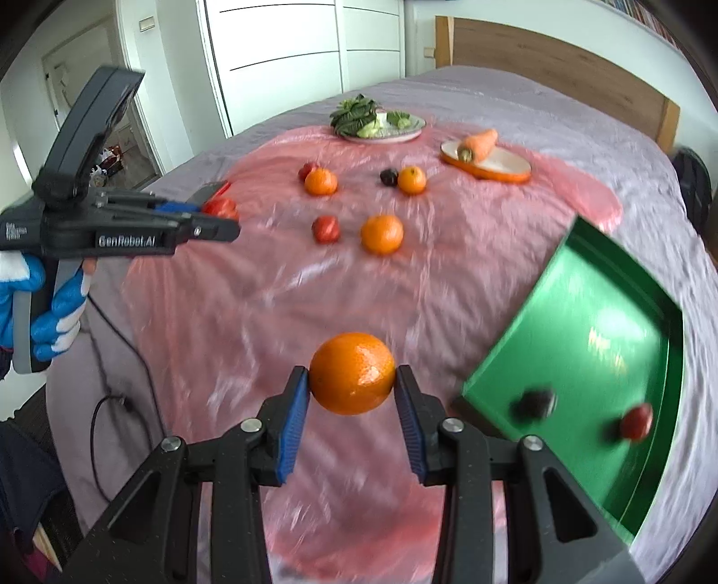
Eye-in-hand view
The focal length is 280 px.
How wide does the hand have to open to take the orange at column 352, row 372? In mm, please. 37 mm
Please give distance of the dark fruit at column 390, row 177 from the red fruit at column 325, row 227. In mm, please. 142 mm
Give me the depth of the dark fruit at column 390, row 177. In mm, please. 355 mm
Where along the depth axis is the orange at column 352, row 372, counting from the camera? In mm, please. 108 mm
